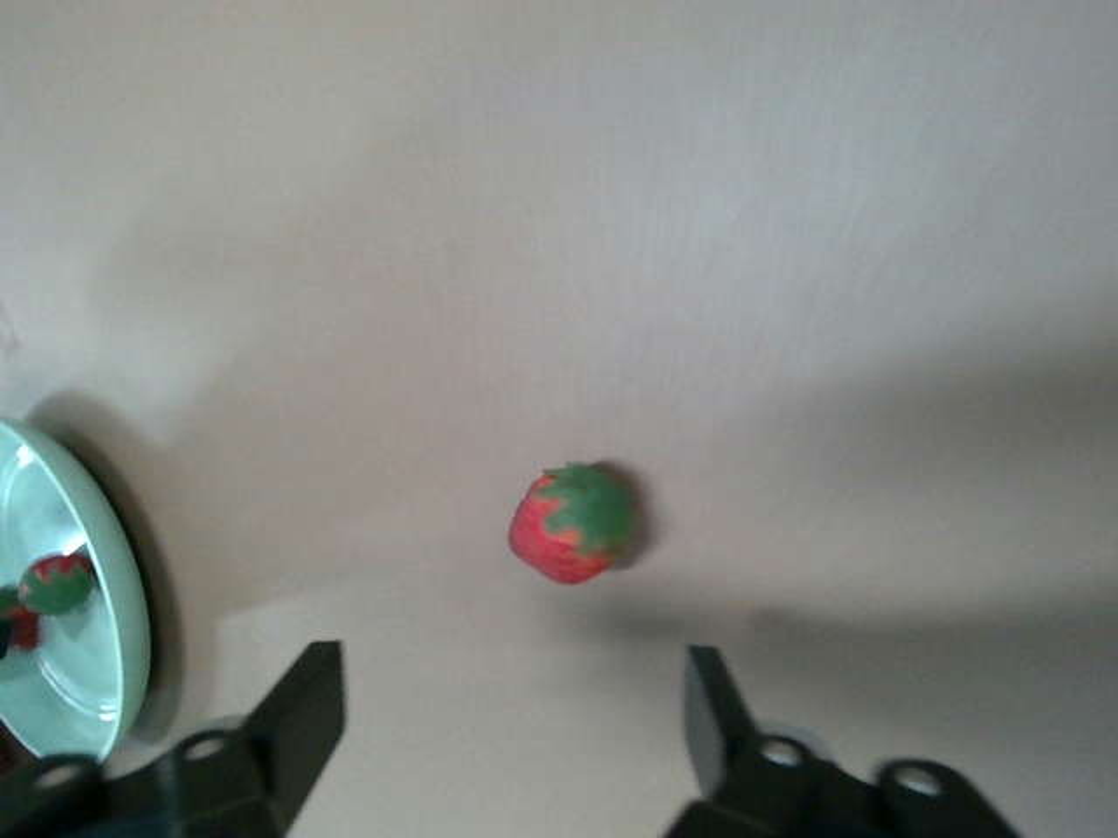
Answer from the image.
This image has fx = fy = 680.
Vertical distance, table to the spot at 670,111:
0 cm.
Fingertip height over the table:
5 cm.
